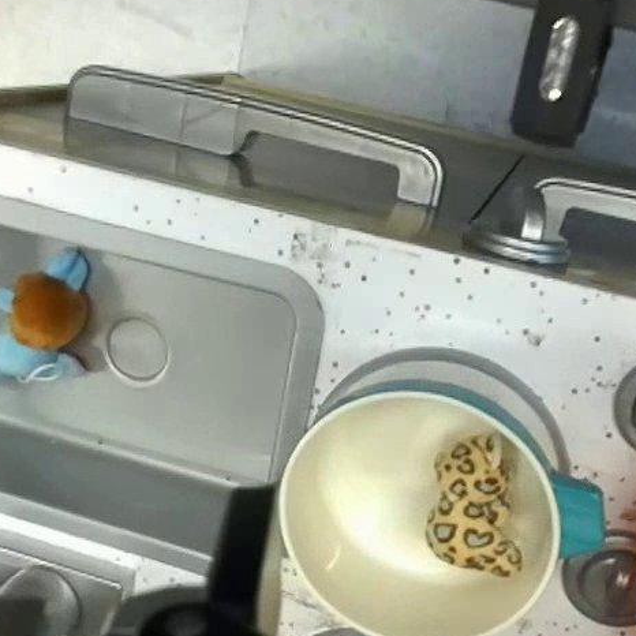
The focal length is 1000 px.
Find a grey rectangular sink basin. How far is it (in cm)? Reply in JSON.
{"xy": [107, 455], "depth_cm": 61.3}
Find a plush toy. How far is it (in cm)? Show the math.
Position in the image: (47, 307)
Edge pixels: (19, 280), (34, 380)
Apparent size = sqrt((34 - 19)^2 + (380 - 280)^2) = 101 px
Actual size ≈ 6.0 cm
Distance from the camera = focal length * actual size / apparent size = 1000 * 6.0 / 101 = 59.4 cm
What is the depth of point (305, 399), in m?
0.510
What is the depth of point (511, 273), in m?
0.461
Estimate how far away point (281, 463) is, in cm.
53.2
